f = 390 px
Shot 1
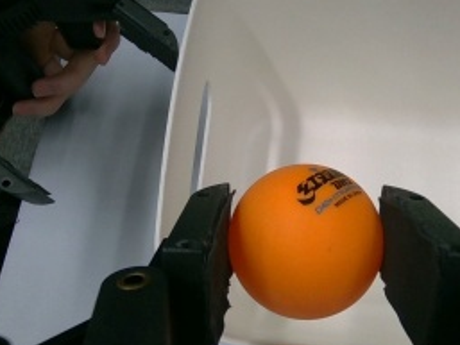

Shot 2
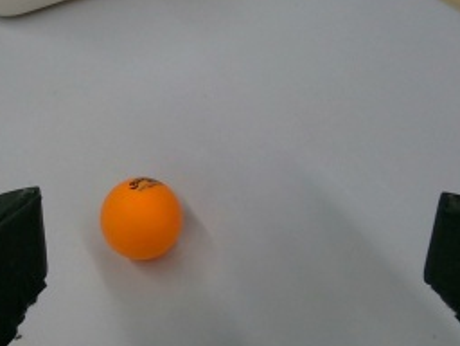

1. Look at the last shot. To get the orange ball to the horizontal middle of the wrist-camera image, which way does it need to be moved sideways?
right
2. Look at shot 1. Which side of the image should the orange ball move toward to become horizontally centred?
left
